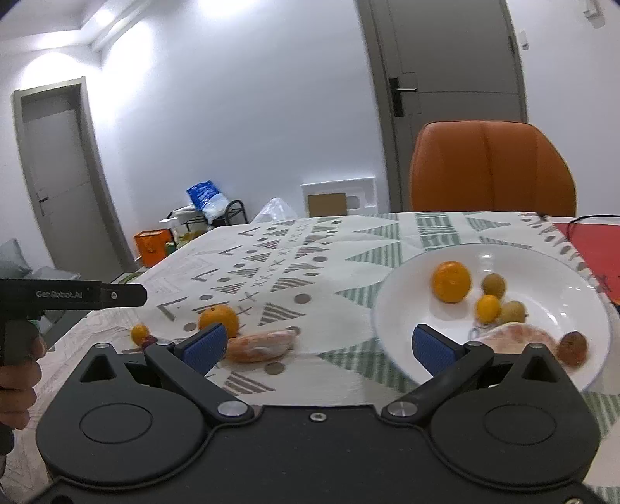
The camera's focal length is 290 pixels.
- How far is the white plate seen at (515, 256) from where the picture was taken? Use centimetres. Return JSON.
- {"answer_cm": 24.6}
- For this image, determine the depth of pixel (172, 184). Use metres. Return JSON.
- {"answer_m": 2.092}
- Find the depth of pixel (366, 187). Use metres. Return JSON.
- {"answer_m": 1.663}
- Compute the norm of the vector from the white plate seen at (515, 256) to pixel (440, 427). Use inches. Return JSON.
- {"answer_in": 10.6}
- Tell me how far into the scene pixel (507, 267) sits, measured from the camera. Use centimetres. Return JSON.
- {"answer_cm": 24.8}
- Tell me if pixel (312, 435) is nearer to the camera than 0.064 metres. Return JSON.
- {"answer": true}
